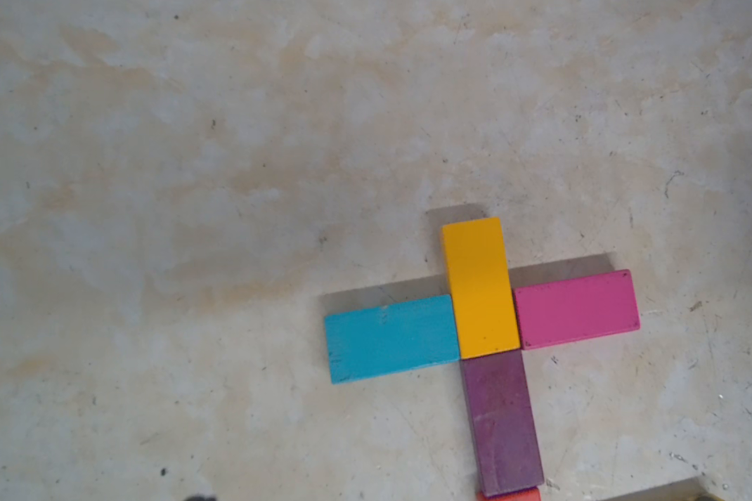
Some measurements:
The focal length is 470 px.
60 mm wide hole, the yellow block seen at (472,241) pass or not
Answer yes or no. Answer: yes
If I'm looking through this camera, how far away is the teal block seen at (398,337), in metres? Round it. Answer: roughly 0.22 m
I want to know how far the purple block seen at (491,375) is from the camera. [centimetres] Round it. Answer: roughly 22 cm
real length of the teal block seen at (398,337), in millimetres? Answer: roughly 59 mm
